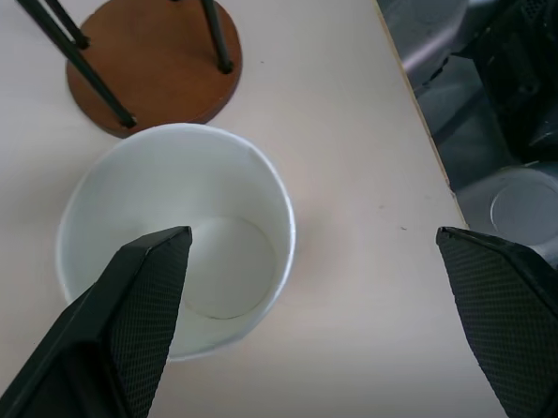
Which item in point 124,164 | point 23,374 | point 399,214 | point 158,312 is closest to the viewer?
point 23,374

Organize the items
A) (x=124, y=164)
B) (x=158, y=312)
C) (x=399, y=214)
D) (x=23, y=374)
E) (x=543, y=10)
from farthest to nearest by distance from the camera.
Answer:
(x=543, y=10) > (x=399, y=214) > (x=124, y=164) > (x=158, y=312) > (x=23, y=374)

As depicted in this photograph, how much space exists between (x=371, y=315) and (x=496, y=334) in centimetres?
12.2

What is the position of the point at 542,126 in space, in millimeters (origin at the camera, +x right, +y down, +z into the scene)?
(240, -75, 335)

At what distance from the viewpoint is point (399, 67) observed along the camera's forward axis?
0.753 ft

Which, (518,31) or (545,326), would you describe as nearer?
(545,326)

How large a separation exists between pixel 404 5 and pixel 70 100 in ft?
1.068

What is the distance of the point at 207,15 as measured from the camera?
17.4 centimetres

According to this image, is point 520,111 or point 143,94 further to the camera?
point 520,111

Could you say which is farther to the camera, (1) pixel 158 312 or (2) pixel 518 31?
(2) pixel 518 31

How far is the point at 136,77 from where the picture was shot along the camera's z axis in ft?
0.722

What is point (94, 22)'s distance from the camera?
0.754 feet

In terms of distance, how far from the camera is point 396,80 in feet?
0.751

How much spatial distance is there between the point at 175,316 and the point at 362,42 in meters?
0.211

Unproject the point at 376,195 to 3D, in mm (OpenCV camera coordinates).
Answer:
(55, -8, 210)

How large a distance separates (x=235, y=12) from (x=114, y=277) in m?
0.221

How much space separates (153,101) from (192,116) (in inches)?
1.05

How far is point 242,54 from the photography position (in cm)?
23.1

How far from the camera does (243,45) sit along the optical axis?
0.233 meters

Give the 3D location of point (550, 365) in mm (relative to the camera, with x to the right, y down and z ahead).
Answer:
(46, 27, 62)

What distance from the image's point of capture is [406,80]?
216mm

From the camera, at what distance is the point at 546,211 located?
0.324 meters

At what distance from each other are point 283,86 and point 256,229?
0.091m
